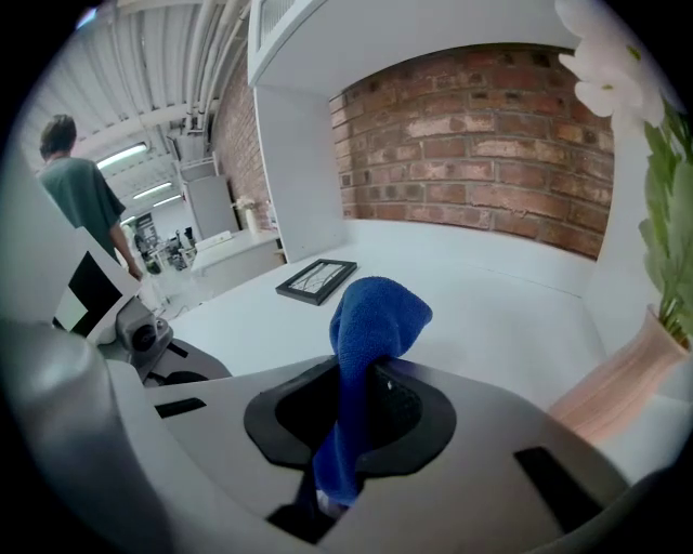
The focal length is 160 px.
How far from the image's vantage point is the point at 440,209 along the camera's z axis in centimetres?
39.5

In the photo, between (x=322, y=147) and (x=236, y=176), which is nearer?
(x=322, y=147)

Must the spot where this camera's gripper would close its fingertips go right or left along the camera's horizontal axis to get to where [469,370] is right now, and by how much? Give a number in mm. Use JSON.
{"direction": "right", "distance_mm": 130}

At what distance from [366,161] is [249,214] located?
1.220 m

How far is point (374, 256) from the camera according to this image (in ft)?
1.415

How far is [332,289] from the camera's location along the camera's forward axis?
304 millimetres

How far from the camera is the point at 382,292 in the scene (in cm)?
10.9

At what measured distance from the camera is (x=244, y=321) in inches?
9.74

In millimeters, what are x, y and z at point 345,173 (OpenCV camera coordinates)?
(-28, -373, 545)

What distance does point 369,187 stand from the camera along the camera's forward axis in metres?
0.510

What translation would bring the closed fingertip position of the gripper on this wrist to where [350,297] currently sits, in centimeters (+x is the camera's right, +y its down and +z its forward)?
(0.5, -3.8, 0.5)

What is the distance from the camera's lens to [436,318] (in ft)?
0.697

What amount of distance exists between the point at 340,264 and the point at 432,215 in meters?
0.290

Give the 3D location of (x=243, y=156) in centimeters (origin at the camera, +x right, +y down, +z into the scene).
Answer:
(-99.6, -107.2, 111.5)

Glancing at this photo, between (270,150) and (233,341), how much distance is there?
42.2cm

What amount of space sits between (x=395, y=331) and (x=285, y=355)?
0.155 m

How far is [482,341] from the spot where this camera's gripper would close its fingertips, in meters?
0.179

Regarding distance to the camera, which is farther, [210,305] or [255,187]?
[255,187]

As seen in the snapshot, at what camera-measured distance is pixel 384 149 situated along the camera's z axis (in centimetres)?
41.3

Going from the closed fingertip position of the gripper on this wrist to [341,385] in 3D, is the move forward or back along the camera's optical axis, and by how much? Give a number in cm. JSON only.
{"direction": "back", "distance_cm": 1.9}

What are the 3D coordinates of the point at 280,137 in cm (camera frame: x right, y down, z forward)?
(-18.4, -34.8, 32.2)

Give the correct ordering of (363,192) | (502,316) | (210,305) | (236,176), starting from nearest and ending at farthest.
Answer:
(502,316), (210,305), (363,192), (236,176)

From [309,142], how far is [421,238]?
1.340ft

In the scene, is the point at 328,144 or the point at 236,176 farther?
the point at 236,176

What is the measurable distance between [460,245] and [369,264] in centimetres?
21.8

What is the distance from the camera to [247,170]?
1.150m

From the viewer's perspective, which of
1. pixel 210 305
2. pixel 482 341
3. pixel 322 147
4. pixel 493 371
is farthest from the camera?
pixel 322 147
